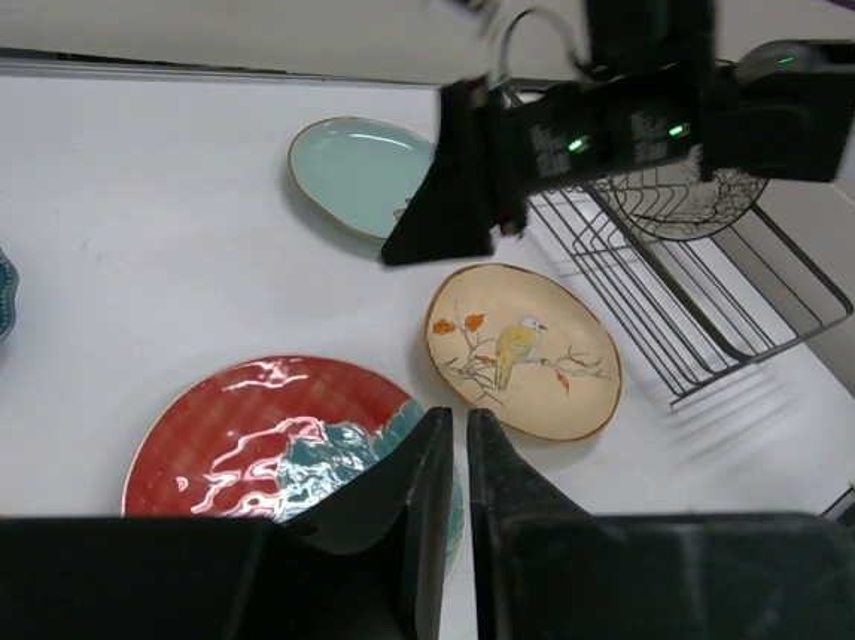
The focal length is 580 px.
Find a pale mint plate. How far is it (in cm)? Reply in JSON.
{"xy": [359, 167], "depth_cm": 62.0}
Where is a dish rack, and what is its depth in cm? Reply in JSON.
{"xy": [747, 292], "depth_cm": 79.4}
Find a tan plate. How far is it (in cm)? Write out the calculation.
Pixel: (514, 341)
Edges: (434, 299), (617, 402)
Apparent size = sqrt((617 - 434)^2 + (402 - 299)^2) = 210 px
Actual size: about 19.2 cm
Distance from the camera = focal length * actual size / apparent size = 580 * 19.2 / 210 = 53.0 cm
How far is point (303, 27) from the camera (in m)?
0.677
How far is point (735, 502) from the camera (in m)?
0.546
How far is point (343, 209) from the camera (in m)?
0.572
